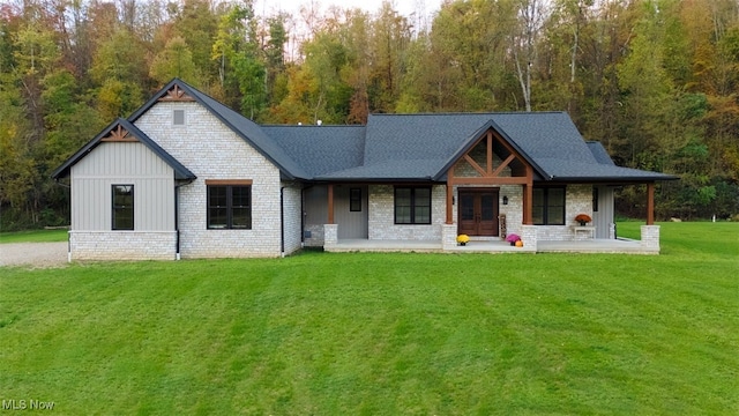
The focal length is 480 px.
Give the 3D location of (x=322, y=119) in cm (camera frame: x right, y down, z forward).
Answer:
(-327, -618, 3359)

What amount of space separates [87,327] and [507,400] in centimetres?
672

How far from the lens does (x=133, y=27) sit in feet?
126

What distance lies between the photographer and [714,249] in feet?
51.3

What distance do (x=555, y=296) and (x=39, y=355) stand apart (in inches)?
339

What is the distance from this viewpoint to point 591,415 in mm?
5117

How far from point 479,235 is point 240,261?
8389mm

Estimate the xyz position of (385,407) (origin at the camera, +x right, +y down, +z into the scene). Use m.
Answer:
(0.18, 2.27, 5.47)

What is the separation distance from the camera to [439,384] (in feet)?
19.4

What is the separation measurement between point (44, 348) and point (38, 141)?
30086mm

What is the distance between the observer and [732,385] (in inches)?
223

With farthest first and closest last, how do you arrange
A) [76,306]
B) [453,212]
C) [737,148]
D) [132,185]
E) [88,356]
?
1. [737,148]
2. [453,212]
3. [132,185]
4. [76,306]
5. [88,356]

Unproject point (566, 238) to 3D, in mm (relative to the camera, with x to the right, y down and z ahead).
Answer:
(6908, 1074, 16859)

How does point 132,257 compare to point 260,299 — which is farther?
point 132,257

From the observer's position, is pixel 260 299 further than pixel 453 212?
No

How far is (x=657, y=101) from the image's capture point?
30.9 m

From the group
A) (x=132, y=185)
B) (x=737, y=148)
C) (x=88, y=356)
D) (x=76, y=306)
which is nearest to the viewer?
(x=88, y=356)

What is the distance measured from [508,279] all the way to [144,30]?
3789 cm

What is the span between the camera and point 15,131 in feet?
96.1

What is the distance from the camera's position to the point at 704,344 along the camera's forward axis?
681 cm

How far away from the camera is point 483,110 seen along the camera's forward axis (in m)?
32.2

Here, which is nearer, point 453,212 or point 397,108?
point 453,212

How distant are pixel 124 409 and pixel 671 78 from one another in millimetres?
37390
